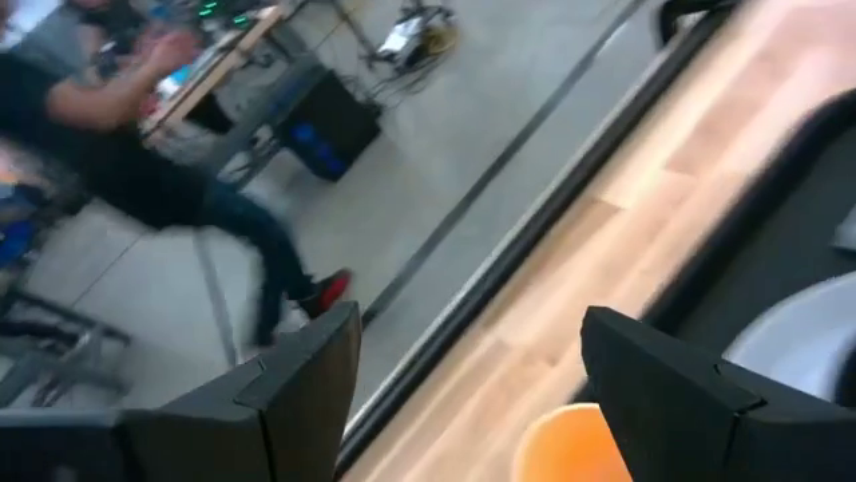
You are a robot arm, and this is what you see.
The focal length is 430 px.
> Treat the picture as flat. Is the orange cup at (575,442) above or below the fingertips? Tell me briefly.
The orange cup at (575,442) appears below the fingertips in the picture.
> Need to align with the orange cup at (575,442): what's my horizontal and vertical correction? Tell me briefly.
Approximately 7.9cm to the right and 15.2cm down.
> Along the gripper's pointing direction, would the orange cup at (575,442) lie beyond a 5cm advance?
yep
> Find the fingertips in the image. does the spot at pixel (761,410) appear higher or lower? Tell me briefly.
In the image, the spot at pixel (761,410) appears lower than the fingertips.
